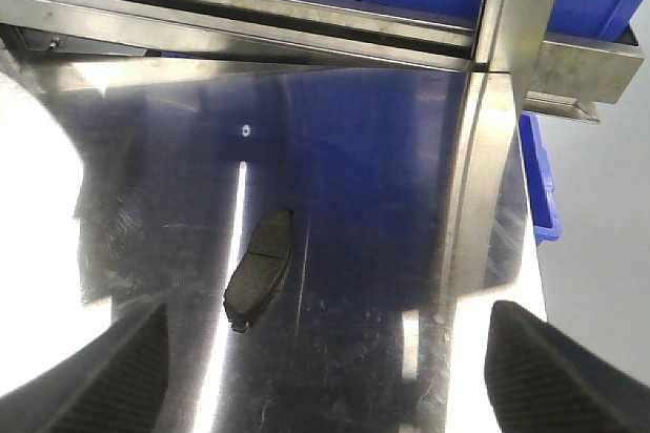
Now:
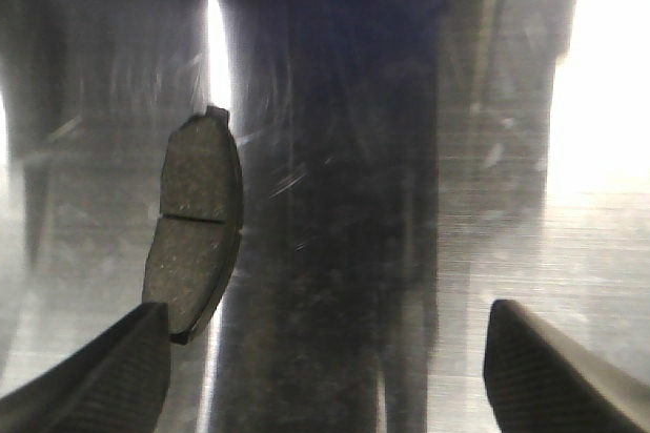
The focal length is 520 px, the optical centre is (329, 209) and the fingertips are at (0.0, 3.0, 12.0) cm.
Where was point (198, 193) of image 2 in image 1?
[272, 242]
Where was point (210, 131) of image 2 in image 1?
[285, 215]
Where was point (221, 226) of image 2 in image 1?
[282, 259]
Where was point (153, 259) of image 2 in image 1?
[237, 273]
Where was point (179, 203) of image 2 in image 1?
[259, 247]
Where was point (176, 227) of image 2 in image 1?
[254, 258]
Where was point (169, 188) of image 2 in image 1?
[255, 239]
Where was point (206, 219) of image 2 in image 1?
[272, 255]
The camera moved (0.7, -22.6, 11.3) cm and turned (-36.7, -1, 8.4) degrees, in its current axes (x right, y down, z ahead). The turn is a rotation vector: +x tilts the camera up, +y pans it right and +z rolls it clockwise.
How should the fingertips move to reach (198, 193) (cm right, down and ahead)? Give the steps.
Same point in image 1: (272, 242)
Lens distortion: small
Corrected for the turn = (272, 242) rotated by (36.7, 1, -8.4) degrees = (250, -118)
Shift in y = -118 - 193 = -311 px
Pixels from centre = -118 - 209 = -327 px
Depth = (focal length * move down - pixels from centre * move ahead) / shift = (520 * (-22.6) - (-327) * 11.3) / (-311) = (-11752 - (-3695.1)) / (-311) = -8056.9 / (-311) = 25.9 cm
Right of the camera = (x - centre x) * depth / focal length = (198 - 329) * 25.9 / 520 = -6.5 cm
Down from the camera = (y - centre y) * depth / focal length = (193 - 209) * 25.9 / 520 = -0.8 cm
Offset = (right, down, depth) - fingertips = (-6.5, -0.8, 25.9) - (0.0, 3.0, 12.0) = (-6.5, -3.8, 13.9) cm
Would the fingertips close on that exact spot? no
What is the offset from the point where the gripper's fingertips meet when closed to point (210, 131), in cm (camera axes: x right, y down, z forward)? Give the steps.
Same point in image 1: (285, 215)
Lens distortion: small
Corrected for the turn = (285, 215) rotated by (36.7, 1, -8.4) degrees = (258, -159)
Shift in y = -159 - 131 = -290 px
Pixels from centre = -159 - 209 = -368 px
Depth = (focal length * move down - pixels from centre * move ahead) / shift = (520 * (-22.6) - (-368) * 11.3) / (-290) = (-11752 - (-4158.4)) / (-290) = -7593.6 / (-290) = 26.2 cm
Right of the camera = (x - centre x) * depth / focal length = (210 - 329) * 26.2 / 520 = -6.0 cm
Down from the camera = (y - centre y) * depth / focal length = (131 - 209) * 26.2 / 520 = -3.9 cm
Offset = (right, down, depth) - fingertips = (-6.0, -3.9, 26.2) - (0.0, 3.0, 12.0) = (-6.0, -6.9, 14.2) cm
Would the fingertips close on that exact spot? no
